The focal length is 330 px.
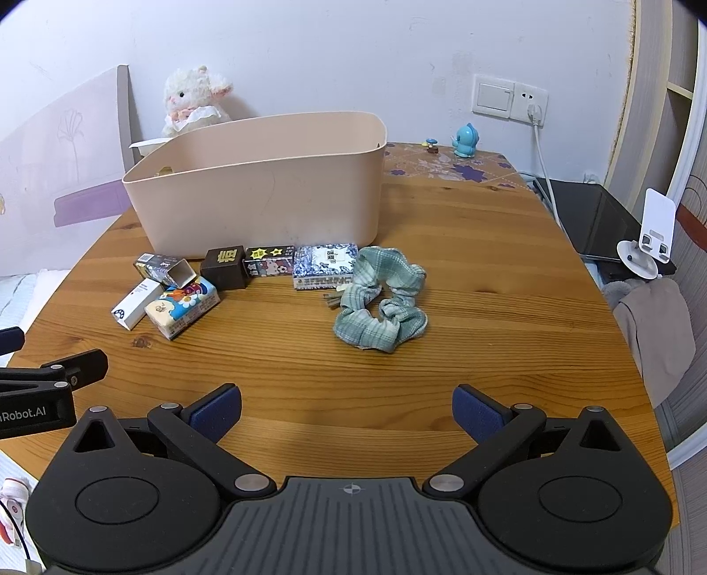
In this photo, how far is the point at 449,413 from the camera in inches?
8.94

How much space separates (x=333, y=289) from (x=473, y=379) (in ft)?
0.511

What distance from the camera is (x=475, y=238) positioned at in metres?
0.383

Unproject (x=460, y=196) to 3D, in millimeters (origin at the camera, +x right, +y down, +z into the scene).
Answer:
(166, -175, 463)

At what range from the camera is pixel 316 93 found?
58.1 cm

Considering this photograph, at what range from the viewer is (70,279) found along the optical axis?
36.2 cm

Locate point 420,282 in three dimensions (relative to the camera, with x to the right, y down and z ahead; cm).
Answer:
(5.8, -2.4, 27.4)

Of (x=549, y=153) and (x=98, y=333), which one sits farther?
(x=549, y=153)

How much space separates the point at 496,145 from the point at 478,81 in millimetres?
156

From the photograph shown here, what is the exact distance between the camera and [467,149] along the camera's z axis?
577 mm

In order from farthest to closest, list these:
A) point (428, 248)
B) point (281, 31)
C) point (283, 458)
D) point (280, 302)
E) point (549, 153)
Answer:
1. point (549, 153)
2. point (281, 31)
3. point (428, 248)
4. point (280, 302)
5. point (283, 458)

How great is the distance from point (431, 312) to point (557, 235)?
0.261m

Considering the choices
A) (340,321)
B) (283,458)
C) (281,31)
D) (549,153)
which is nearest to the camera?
(283,458)

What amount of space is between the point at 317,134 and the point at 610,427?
1.555ft

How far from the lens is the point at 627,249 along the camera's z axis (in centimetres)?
43.4

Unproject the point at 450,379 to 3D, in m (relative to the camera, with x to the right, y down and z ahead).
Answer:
(0.078, 0.053, 0.248)

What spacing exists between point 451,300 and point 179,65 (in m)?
0.757

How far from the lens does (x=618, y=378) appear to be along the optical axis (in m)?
0.232

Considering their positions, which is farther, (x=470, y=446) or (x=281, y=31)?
(x=281, y=31)

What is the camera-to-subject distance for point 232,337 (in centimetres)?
28.3

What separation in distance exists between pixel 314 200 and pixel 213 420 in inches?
9.53

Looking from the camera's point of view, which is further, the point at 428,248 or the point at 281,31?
the point at 281,31

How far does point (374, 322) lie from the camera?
10.23 inches
